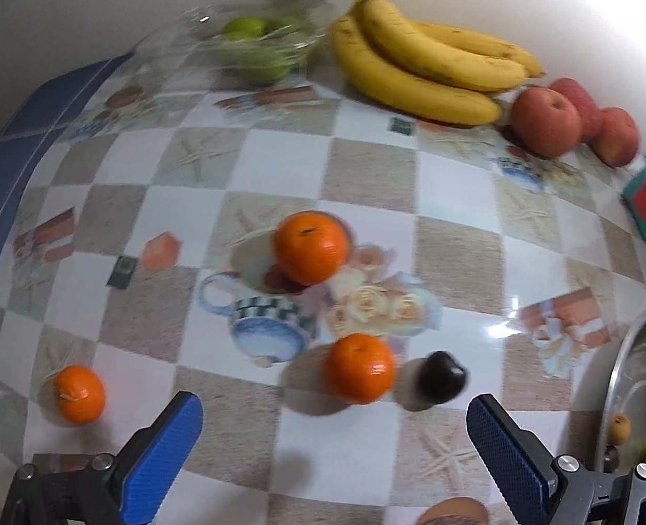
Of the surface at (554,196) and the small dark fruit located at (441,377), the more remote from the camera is the surface at (554,196).
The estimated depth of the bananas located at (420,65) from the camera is 0.222m.
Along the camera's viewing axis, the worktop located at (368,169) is 0.225m out.
